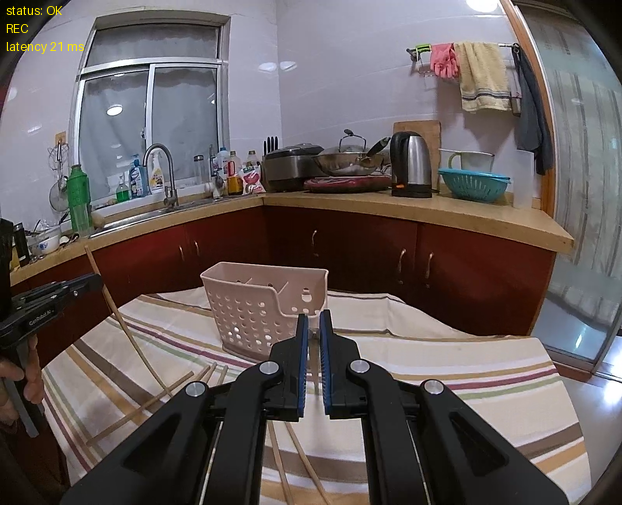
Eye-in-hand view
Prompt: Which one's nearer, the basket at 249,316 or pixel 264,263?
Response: the basket at 249,316

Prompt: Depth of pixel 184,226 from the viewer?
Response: 81.9 centimeters

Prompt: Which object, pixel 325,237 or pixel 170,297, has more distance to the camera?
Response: pixel 325,237

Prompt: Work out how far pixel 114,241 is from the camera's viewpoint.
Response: 61.5 centimeters

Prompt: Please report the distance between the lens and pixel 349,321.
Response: 45.8 centimeters

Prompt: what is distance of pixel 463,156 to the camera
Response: 70.1 centimeters

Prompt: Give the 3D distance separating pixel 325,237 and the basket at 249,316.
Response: 55.6 centimeters

